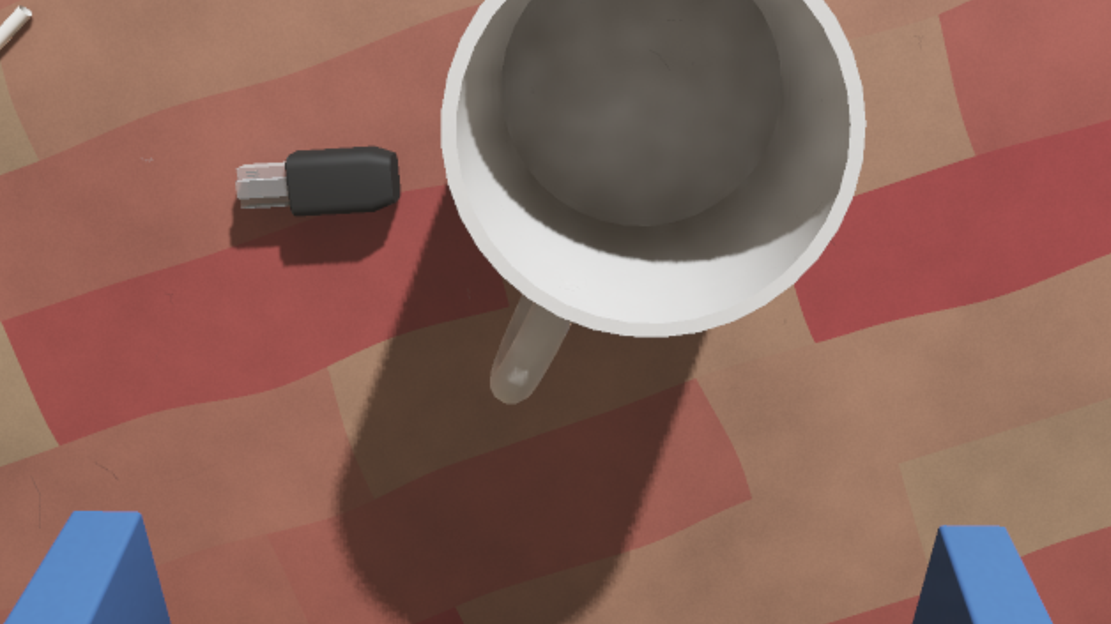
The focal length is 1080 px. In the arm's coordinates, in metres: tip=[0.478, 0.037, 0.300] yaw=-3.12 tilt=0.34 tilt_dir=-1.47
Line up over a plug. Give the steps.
Plug: pixel (322, 181)
Going straight down, the gripper lands at: (587, 196)
Gap right in the picture ≈ -0.073 m
Gap up in the picture ≈ 0.004 m
Picture right, in the arm's axes = (cos(yaw), sin(yaw)) = (cos(-3.12), sin(-3.12)) = (-1.000, -0.022)
Picture up, in the arm's axes = (-sin(yaw), cos(yaw)) = (0.022, -1.000)
Move = gap right × picture right + gap up × picture up = -0.073 × (-1.000, -0.022) + 0.004 × (0.022, -1.000) = (0.073, -0.002) m
New position = tip + move = (0.478, 0.037) + (0.073, -0.002) = (0.551, 0.035) m
Distance to move = √(0.073² + (-0.002)²) = 0.073 m
Lined up to begin with (within 0.02 m)? 0.073 ≥ 0.02, so no
